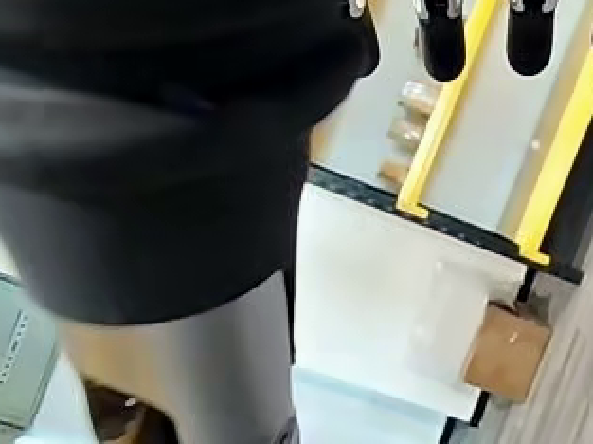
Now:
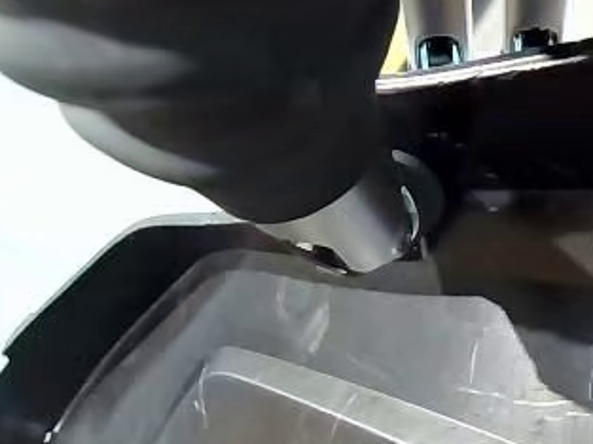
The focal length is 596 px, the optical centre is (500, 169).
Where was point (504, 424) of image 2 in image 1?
out of view
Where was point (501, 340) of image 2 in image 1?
out of view
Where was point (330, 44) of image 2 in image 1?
on the gripper
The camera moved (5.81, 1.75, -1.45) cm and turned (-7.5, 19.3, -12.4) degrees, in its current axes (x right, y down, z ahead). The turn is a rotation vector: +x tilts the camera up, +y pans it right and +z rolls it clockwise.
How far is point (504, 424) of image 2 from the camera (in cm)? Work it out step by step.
In image 1: out of view, so can't triangulate
Depth ≈ 11.0 cm
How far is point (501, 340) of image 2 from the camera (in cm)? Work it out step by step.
In image 1: out of view, so can't triangulate
Depth ≈ 12.0 cm
